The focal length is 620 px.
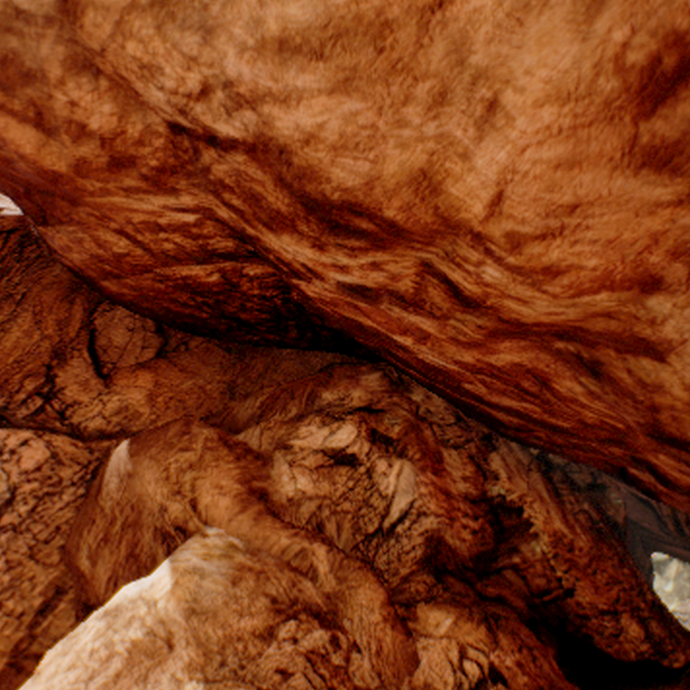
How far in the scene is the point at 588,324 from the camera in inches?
342

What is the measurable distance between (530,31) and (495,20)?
0.42 m

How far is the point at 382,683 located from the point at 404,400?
21.5 ft

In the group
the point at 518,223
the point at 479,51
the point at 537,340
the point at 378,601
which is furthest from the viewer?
the point at 378,601

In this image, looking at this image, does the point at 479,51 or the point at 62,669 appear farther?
the point at 62,669

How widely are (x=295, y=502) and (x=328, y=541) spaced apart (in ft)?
4.36

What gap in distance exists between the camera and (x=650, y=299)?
7992mm

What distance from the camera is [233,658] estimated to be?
937 centimetres

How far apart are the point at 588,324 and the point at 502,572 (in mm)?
6386

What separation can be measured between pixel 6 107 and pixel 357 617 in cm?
1018

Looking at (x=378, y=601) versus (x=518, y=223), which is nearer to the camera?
(x=518, y=223)

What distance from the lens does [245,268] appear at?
46.0ft

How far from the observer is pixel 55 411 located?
16278 millimetres

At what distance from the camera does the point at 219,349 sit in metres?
19.0

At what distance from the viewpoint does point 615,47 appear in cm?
600

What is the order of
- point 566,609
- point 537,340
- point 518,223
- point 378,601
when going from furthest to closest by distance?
point 566,609
point 378,601
point 537,340
point 518,223

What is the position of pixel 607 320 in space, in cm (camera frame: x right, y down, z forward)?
(365, -37, 848)

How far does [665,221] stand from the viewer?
720 centimetres

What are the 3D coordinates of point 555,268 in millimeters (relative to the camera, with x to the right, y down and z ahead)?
(2721, -1015, 7818)

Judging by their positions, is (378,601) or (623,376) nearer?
(623,376)

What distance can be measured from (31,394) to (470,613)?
38.8 ft

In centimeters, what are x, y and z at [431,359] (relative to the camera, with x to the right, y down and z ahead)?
(168, 21, 1193)

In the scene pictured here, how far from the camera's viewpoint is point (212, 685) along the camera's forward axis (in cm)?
907
